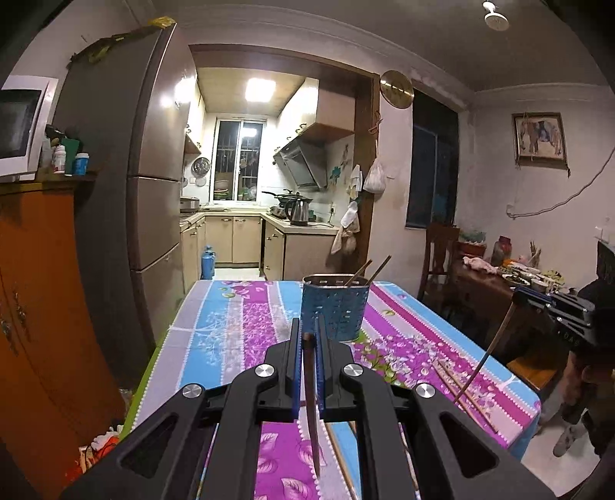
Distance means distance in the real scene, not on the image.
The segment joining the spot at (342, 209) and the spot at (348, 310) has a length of 174.3 centimetres.
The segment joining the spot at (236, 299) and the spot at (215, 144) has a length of 335.6 centimetres.
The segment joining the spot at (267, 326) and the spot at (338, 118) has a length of 182.1 centimetres.
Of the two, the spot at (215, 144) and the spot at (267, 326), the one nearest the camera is the spot at (267, 326).
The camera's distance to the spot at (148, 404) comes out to 26.5 centimetres.
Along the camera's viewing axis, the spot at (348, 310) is 50.1 centimetres out.
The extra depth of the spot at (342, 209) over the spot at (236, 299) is 144.1 centimetres.
